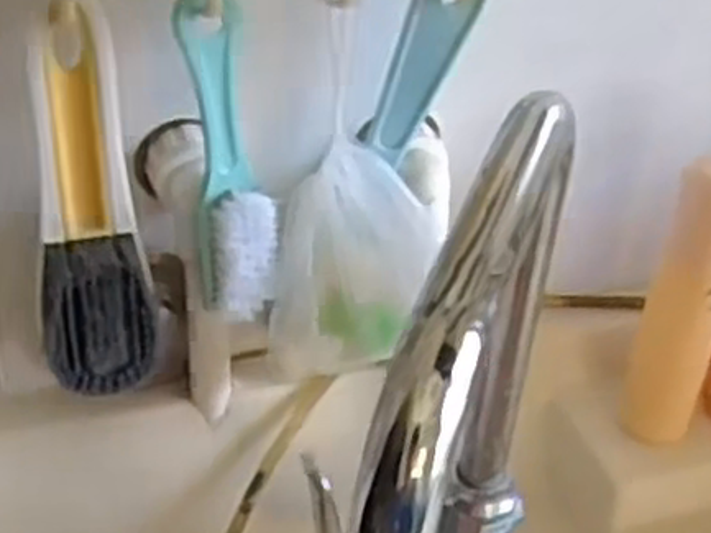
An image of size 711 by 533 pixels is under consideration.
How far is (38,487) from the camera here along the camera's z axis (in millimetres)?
595

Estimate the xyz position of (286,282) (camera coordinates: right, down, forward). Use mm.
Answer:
(-32, 8, 538)

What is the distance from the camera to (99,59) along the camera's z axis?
1.499 ft

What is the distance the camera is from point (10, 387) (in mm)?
588

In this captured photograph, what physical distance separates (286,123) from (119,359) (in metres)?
0.14

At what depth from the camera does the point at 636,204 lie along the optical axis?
26.42 inches

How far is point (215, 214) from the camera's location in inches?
19.85

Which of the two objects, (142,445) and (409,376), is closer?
(409,376)

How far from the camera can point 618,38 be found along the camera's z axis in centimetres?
65.6

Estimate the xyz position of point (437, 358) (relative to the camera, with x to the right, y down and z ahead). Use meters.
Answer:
(0.021, 0.024, 0.295)

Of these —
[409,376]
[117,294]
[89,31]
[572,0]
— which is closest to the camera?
[409,376]

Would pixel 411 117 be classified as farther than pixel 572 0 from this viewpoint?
No

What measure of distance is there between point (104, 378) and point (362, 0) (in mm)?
206

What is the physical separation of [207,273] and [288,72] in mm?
99

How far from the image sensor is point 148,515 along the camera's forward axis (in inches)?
23.60

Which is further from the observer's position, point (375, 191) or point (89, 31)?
point (375, 191)

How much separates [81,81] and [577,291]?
341 millimetres

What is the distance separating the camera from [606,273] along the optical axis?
2.222ft

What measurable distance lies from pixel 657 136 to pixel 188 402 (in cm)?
30.7

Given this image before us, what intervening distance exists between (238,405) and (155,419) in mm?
44

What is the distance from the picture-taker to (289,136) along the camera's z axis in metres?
0.55

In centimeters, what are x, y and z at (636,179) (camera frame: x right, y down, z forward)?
(16.5, -5.1, 67.0)

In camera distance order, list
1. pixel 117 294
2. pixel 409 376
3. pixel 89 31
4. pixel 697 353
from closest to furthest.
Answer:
1. pixel 409 376
2. pixel 89 31
3. pixel 117 294
4. pixel 697 353
